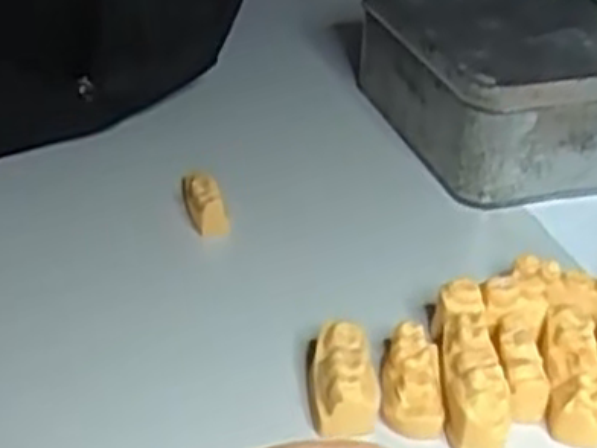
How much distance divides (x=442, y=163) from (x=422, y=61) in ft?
0.13

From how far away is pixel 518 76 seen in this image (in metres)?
0.37

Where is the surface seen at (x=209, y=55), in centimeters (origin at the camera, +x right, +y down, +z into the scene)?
(-3.7, -7.0, 42.8)

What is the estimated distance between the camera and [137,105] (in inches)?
17.21

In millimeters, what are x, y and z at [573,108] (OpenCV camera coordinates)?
(99, -42, 377)

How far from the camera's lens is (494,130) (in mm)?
373

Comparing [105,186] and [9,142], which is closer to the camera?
[9,142]

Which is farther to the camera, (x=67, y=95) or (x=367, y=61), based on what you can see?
(x=367, y=61)

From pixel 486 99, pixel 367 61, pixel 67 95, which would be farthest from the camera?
pixel 367 61

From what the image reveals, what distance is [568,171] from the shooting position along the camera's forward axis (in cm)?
39.4

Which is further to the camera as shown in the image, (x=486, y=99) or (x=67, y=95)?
(x=67, y=95)

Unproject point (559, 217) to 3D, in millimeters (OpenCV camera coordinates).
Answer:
(100, -3, 401)

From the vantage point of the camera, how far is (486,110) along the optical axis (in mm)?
369

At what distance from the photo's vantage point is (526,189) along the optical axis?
0.39 meters

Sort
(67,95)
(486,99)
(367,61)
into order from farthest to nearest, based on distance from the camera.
(367,61) > (67,95) > (486,99)

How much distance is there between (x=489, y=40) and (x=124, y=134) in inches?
6.15

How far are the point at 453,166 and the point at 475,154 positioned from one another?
0.058 feet

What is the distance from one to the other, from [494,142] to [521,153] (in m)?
0.01

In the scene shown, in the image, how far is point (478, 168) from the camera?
382 mm

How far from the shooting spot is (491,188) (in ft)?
1.27

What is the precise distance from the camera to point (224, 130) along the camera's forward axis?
486 mm

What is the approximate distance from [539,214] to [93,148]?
182 mm

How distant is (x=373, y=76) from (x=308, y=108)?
4.4cm
